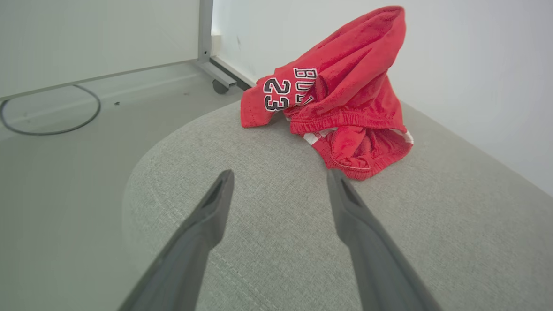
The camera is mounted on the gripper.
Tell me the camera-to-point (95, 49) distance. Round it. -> 69cm
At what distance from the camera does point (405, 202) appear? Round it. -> 26cm
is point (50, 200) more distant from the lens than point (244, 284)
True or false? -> True
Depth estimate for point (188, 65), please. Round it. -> 110cm
